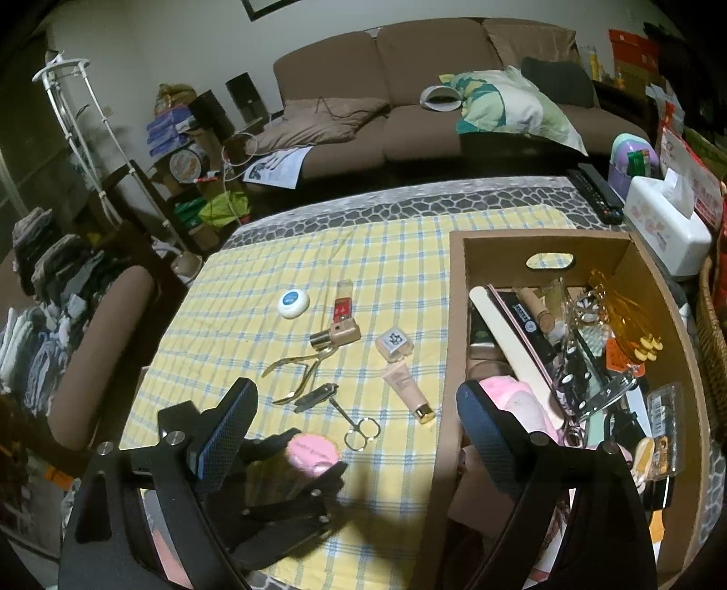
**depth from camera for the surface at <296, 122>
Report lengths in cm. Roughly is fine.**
about 98 cm

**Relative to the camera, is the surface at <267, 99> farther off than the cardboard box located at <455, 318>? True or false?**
true

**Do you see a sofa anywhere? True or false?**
true

